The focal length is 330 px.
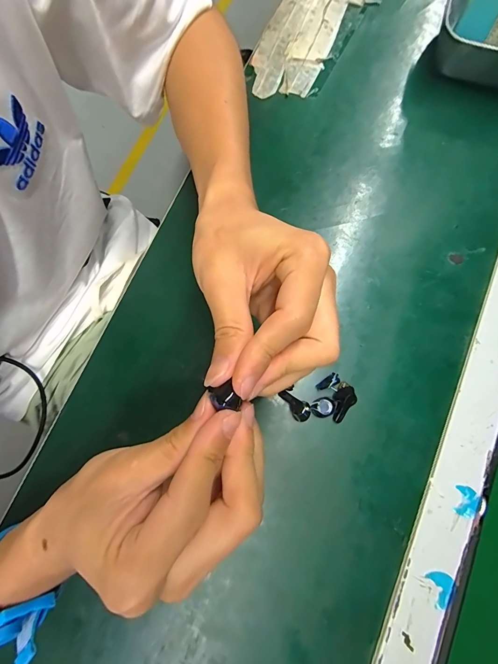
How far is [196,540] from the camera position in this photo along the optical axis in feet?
0.499

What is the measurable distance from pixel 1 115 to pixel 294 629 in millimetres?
417

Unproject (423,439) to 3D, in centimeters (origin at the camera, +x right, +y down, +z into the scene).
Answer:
(14.2, 8.7, 27.1)

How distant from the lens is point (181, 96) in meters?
0.275

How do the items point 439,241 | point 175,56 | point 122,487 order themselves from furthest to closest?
point 439,241, point 175,56, point 122,487

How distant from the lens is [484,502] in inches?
10.47

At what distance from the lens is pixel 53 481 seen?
0.822 ft

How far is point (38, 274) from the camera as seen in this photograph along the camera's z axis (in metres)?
0.342

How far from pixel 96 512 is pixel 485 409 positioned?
0.293 metres

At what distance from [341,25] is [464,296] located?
32.2 centimetres

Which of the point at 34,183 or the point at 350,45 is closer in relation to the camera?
the point at 34,183

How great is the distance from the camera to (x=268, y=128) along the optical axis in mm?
337

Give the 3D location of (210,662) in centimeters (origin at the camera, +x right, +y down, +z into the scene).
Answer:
(-2.8, 23.9, 24.1)

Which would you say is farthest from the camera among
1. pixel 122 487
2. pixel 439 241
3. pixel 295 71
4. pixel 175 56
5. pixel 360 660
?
pixel 295 71

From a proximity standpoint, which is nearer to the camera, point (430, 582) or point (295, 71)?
point (430, 582)

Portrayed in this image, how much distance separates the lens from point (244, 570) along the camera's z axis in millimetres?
251

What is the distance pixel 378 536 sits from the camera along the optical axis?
25.6cm

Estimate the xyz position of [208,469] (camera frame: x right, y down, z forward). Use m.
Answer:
(-0.018, 0.061, 0.147)

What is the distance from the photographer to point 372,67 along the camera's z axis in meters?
0.351

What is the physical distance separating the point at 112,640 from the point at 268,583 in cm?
12.3

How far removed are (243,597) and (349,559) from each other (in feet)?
0.277

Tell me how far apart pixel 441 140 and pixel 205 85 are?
23.9 cm
